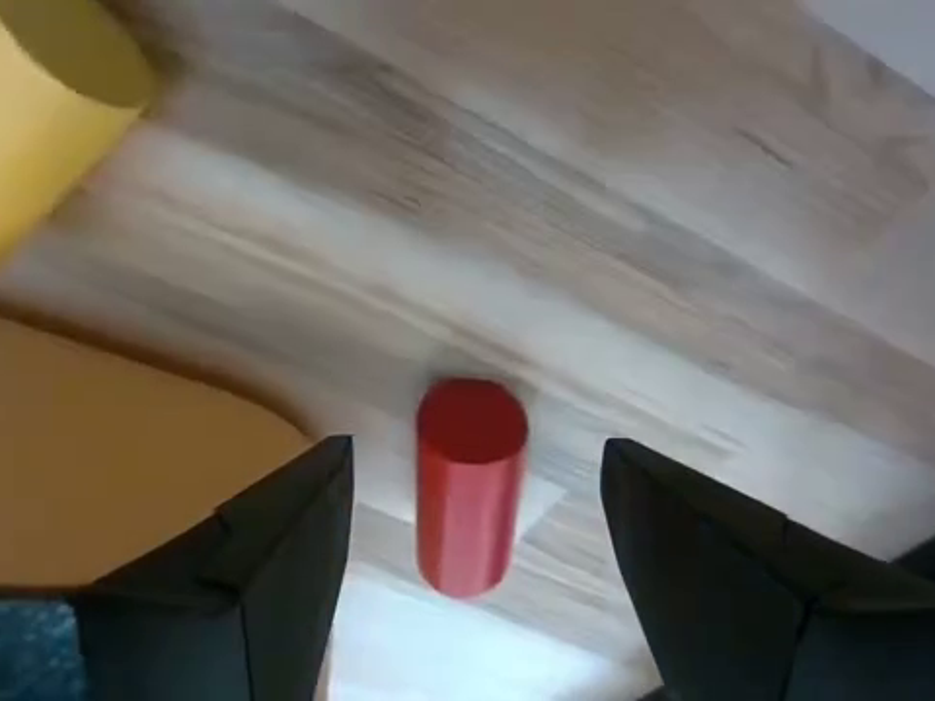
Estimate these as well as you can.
The planar move that aligns the end effector with the yellow cylinder at (x=39, y=86) is 78mm left and 62mm up.
The red block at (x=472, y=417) sits 62mm from the gripper's fingertips.
The yellow cylinder at (x=39, y=86) appears at a camera distance of 111mm.
